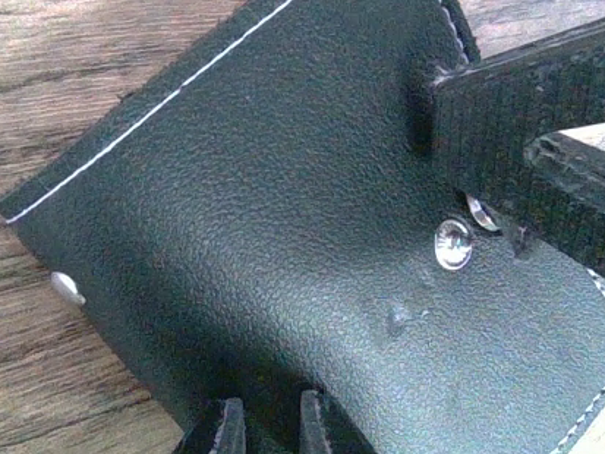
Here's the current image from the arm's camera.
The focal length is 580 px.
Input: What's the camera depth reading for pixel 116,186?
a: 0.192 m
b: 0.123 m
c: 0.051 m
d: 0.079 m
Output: d
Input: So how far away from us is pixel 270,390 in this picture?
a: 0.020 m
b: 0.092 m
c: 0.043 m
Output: b
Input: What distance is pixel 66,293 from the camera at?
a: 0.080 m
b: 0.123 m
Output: a
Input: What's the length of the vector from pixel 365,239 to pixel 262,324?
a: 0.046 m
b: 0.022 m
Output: b
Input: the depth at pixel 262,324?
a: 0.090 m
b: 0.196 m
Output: a
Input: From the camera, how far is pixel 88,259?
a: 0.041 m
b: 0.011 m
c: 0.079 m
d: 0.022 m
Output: c
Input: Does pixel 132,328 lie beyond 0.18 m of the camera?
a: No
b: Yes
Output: a
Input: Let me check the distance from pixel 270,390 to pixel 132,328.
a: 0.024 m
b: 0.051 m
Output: a
